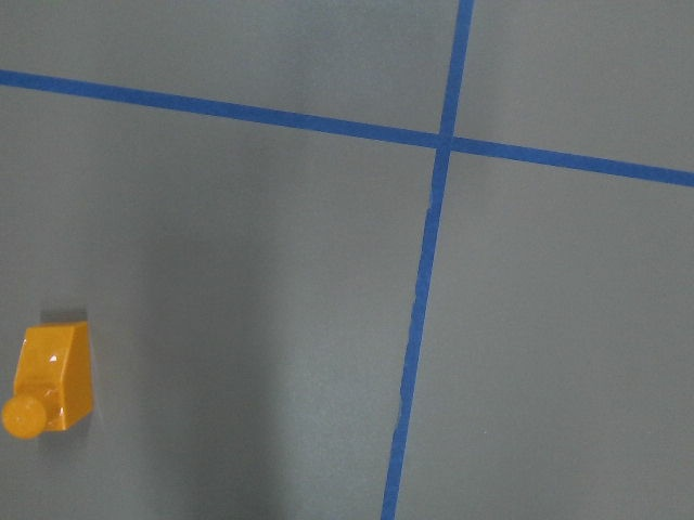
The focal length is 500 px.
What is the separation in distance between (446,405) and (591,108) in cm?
23.2

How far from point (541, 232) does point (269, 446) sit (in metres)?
0.24

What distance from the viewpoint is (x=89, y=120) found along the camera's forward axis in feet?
1.10

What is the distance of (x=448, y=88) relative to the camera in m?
0.34

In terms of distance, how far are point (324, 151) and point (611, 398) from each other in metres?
0.27

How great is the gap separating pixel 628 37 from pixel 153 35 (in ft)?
1.06

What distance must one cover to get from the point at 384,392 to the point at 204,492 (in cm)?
14.5

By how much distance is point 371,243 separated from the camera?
347 millimetres

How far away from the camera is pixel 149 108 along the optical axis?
1.100 feet

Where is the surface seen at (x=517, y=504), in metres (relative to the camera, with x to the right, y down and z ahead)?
(0.123, 0.179, 0.364)

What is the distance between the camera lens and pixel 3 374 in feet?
1.12

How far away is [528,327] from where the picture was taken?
0.36 m

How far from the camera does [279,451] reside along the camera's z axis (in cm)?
35.3

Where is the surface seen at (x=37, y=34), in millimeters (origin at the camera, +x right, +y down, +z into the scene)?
(-205, -148, 329)

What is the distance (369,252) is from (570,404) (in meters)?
0.18

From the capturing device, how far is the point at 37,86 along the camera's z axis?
0.33 metres

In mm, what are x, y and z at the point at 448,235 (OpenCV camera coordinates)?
(70, -16, 349)

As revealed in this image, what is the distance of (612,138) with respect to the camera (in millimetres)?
350
